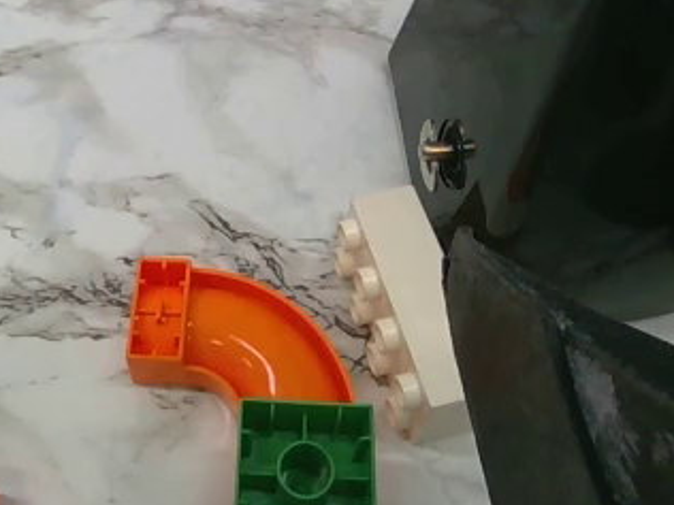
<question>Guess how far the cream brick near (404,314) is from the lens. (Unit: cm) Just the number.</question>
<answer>22.7</answer>
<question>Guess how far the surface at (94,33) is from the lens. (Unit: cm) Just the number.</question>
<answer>30.7</answer>
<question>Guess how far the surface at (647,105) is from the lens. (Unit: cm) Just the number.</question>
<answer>19.7</answer>
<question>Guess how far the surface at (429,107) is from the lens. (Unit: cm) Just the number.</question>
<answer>26.2</answer>
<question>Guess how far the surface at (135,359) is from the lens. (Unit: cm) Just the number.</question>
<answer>22.8</answer>
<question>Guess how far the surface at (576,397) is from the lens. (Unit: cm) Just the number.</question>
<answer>9.8</answer>
